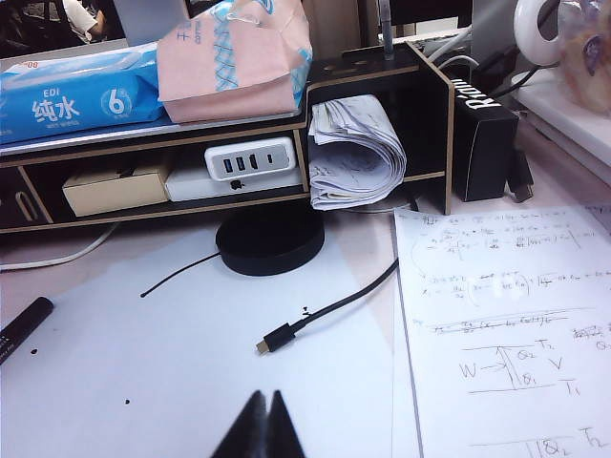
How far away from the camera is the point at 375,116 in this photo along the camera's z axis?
1.189 ft

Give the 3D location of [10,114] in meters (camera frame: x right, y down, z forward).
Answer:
(-0.250, -0.094, 0.362)

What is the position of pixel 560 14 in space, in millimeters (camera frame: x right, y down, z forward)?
(231, -197, 402)

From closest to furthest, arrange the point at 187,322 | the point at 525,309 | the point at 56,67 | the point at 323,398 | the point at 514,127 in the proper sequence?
1. the point at 323,398
2. the point at 525,309
3. the point at 187,322
4. the point at 514,127
5. the point at 56,67

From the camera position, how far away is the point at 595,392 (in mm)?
235

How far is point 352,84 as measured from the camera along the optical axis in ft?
1.438

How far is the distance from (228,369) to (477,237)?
229 mm

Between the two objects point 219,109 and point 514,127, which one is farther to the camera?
point 514,127

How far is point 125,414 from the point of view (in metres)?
0.267

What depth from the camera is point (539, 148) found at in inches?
19.62

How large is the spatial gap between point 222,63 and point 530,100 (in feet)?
1.123

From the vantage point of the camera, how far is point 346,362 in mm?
277

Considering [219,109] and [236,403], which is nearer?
[236,403]

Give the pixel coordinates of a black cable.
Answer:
[315, 315]

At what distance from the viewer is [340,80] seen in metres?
0.435

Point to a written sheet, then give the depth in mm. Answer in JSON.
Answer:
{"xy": [507, 324], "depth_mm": 284}

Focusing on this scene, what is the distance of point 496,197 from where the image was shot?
0.416m

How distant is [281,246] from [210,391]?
0.134 meters

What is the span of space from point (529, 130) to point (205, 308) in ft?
1.469
